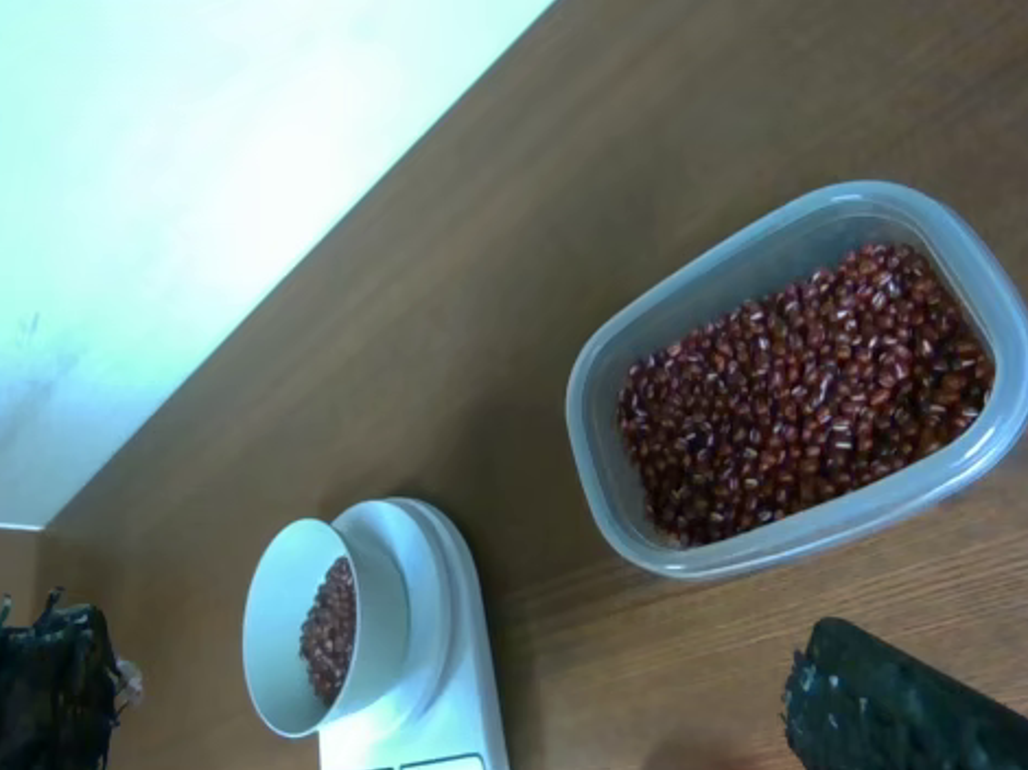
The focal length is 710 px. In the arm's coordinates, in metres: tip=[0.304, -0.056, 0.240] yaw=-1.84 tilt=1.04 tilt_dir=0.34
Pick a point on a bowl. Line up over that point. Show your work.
Bowl: at (307, 545)
Where the gripper would land: (936, 652)
Gap right in the picture ≈ -0.321 m
Gap up in the picture ≈ 0.061 m
Picture right, in the arm's axes = (cos(yaw), sin(yaw)) = (cos(-1.84), sin(-1.84)) = (-0.266, -0.964)
Picture up, in the arm's axes = (-sin(yaw), cos(yaw)) = (0.964, -0.266)
Move = gap right · picture right + gap up · picture up = -0.321 · (-0.266, -0.964) + 0.061 · (0.964, -0.266) = (0.144, 0.293) m
Target = tip + move = (0.304, -0.056) + (0.144, 0.293) = (0.448, 0.237) m
Distance to move = √(0.144² + 0.293²) = 0.326 m
Lined up already (within 0.02 m)? 0.326 ≥ 0.02, so no
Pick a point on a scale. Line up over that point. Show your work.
Scale: at (423, 738)
Where the gripper would land: (936, 652)
Gap right in the picture ≈ -0.259 m
Gap up in the picture ≈ -0.048 m
Picture right, in the arm's axes = (cos(yaw), sin(yaw)) = (cos(-1.84), sin(-1.84)) = (-0.266, -0.964)
Picture up, in the arm's axes = (-sin(yaw), cos(yaw)) = (0.964, -0.266)
Move = gap right · picture right + gap up · picture up = -0.259 · (-0.266, -0.964) + (-0.048) · (0.964, -0.266) = (0.023, 0.262) m
Target = tip + move = (0.304, -0.056) + (0.023, 0.262) = (0.327, 0.206) m
Distance to move = √(0.023² + 0.262²) = 0.263 m
Lined up already (within 0.02 m)? 0.263 ≥ 0.02, so no
